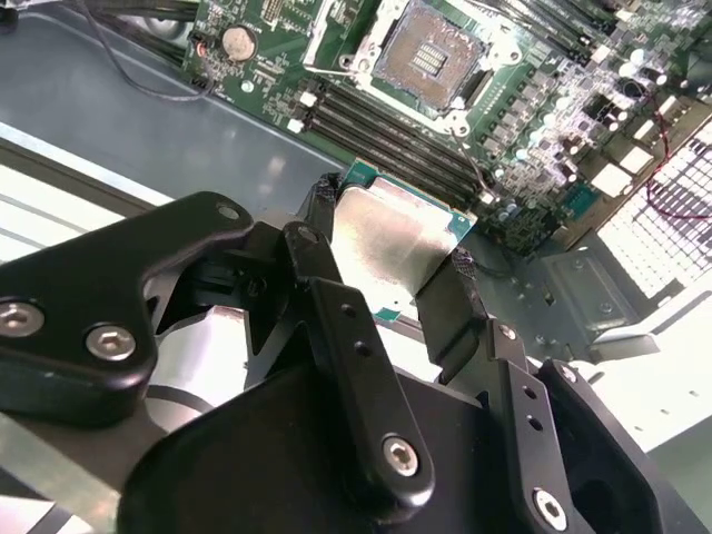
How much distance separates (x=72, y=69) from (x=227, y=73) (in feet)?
0.300

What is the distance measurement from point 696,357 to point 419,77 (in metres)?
0.435

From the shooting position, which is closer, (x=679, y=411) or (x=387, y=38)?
(x=387, y=38)

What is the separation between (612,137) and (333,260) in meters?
0.293

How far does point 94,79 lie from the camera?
9.74 inches

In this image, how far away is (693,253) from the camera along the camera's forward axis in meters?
0.242

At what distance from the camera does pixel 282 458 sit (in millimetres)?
63

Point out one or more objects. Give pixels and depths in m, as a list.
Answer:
- cpu [392, 241]: 0.147 m

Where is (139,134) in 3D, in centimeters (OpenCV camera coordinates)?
(-11.3, -6.9, 23.1)

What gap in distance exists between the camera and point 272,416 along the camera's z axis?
0.068m

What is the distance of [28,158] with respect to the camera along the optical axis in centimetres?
17.6

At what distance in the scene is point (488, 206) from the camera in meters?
0.347

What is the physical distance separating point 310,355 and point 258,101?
0.867 feet

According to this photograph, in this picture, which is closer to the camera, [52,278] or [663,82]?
[52,278]

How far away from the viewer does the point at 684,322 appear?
233 mm

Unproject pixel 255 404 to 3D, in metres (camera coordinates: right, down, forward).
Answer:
(-0.016, 0.022, 0.069)

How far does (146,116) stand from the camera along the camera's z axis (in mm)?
247

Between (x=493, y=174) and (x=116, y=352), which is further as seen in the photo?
(x=493, y=174)
